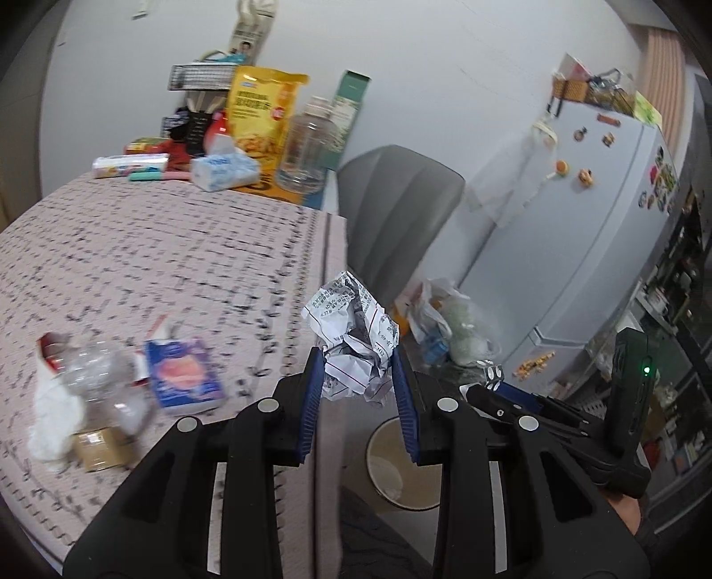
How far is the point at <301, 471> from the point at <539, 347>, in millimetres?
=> 940
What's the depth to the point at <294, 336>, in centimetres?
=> 28.0
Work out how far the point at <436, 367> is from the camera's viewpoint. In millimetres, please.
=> 1025
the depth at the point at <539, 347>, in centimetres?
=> 79.8
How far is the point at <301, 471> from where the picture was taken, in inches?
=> 6.8
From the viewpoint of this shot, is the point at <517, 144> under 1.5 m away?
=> yes
